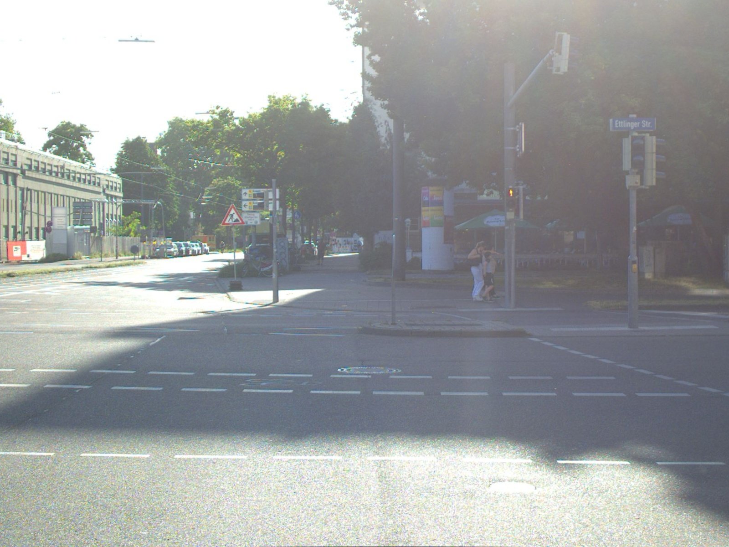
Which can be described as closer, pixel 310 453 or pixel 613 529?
pixel 613 529

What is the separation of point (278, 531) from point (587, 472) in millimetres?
3209

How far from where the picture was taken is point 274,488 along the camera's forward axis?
10079 mm

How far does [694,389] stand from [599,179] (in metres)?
30.8

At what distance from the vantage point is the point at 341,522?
8945mm

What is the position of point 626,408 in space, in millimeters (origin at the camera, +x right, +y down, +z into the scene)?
(2581, 1320, 15337)

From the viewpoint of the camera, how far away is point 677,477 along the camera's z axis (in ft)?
35.5

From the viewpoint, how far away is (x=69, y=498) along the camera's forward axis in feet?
31.6

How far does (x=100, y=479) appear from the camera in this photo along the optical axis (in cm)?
1044

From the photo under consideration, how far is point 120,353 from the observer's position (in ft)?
68.5

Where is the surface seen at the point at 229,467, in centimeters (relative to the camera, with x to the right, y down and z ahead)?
(-95, 136, 1101)

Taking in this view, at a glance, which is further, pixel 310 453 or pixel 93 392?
pixel 93 392

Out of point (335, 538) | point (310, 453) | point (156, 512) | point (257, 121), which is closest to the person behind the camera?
point (335, 538)

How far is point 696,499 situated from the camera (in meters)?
10.0

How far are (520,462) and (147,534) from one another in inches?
152

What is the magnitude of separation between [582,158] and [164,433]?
3328cm

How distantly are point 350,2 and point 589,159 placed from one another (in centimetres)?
1056

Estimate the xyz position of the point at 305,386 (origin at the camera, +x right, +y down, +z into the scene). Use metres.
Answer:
(-0.64, 1.22, 17.00)

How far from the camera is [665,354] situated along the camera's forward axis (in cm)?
2125

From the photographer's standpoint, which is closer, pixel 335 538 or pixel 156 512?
pixel 335 538

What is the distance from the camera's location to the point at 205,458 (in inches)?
454

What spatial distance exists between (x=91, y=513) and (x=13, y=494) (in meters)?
0.83

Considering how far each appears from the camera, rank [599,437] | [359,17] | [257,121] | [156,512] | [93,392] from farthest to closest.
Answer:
[257,121] > [359,17] > [93,392] > [599,437] > [156,512]
